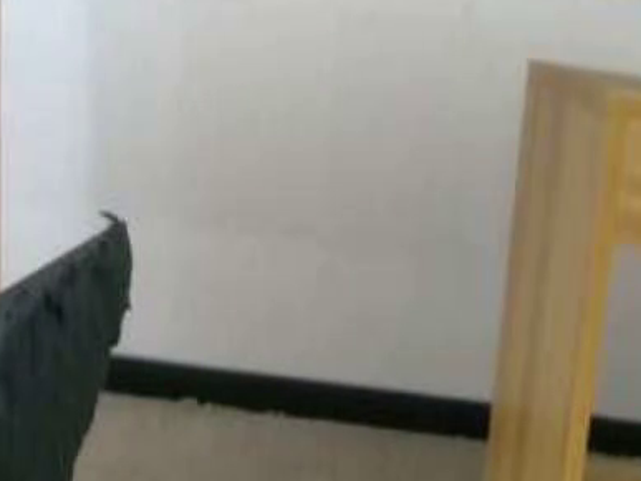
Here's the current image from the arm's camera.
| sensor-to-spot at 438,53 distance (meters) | 1.19 |
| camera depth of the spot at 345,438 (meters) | 1.21 |
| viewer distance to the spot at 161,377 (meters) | 1.28 |
